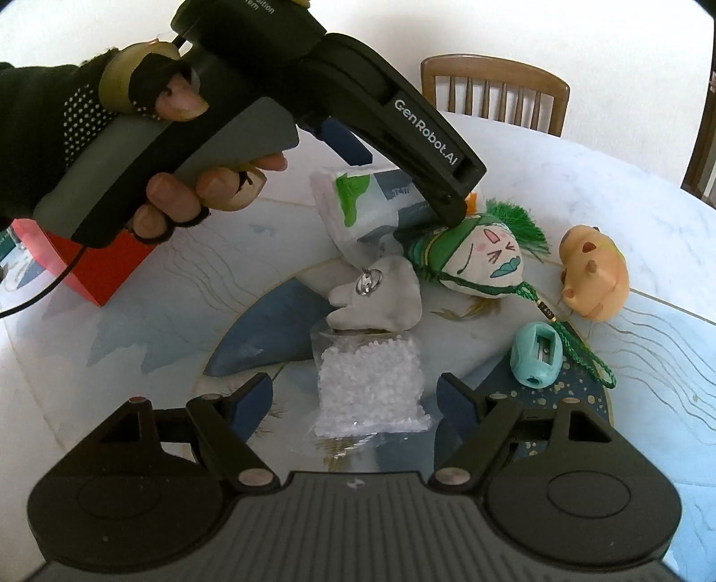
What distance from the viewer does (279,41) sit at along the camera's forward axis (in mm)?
90

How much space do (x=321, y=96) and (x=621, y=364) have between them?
22.2 cm

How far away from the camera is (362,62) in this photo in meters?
0.095

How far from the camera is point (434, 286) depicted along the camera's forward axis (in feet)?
0.712

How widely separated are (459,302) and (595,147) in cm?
108.5

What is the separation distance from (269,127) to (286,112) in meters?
0.011

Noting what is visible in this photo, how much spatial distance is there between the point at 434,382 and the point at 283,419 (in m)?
0.083

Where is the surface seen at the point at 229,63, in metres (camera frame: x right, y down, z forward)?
(-0.048, -0.092, 0.101)

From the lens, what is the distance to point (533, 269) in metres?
0.219

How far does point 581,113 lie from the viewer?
76.7 cm

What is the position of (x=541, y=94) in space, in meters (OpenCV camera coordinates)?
(0.540, -0.587, 0.719)

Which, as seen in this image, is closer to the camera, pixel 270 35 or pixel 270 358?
pixel 270 35

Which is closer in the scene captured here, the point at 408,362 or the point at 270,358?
the point at 408,362

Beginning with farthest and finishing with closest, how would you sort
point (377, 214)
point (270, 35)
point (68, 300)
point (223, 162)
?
point (68, 300) > point (377, 214) > point (223, 162) > point (270, 35)

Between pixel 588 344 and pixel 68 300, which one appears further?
pixel 68 300

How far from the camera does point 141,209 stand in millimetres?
123

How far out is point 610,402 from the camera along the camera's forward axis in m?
0.145

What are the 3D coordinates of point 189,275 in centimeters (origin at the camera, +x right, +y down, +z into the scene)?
(-13.5, -1.9, 25.3)

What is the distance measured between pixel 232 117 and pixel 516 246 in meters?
0.174

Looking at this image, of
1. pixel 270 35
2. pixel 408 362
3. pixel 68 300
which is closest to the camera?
pixel 270 35

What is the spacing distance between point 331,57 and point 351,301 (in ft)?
0.434

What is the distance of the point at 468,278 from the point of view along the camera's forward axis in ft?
0.603

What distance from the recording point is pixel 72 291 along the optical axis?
0.267 metres
